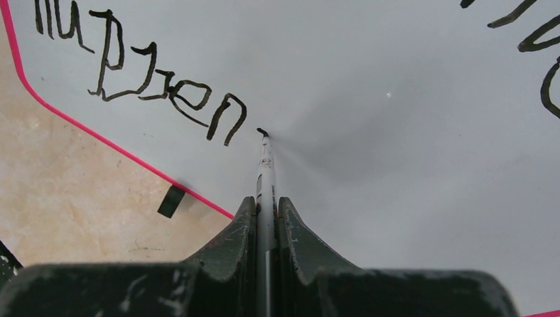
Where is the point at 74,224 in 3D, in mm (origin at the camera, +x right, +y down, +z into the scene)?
(-191, 62, 281)

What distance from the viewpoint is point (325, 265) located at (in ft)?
0.24

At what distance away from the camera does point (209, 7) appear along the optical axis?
0.15m

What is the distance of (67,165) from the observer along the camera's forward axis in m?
0.28

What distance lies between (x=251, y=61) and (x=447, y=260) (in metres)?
0.18

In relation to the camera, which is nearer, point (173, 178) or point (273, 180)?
point (273, 180)

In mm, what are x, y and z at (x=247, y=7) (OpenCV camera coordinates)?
(-15, -71, 145)

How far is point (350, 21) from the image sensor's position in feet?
0.44

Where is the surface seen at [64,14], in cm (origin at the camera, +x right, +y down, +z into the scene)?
(-12.9, -8.6, 18.3)

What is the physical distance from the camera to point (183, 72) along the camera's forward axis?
0.18 meters

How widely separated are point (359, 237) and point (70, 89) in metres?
0.24

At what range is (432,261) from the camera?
8.35 inches

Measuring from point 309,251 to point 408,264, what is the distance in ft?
0.56

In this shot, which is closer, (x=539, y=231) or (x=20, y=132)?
(x=539, y=231)

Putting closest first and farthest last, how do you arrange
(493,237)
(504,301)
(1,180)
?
(504,301) → (493,237) → (1,180)

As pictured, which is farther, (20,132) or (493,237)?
(20,132)

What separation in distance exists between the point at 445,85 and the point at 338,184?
3.40 inches

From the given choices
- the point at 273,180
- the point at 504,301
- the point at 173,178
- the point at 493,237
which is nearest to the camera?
the point at 504,301

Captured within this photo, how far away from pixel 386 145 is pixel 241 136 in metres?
0.09

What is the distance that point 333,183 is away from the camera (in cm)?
19.8

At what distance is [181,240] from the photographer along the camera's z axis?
289mm

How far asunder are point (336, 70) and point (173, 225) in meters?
0.22

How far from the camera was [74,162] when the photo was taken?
0.28m
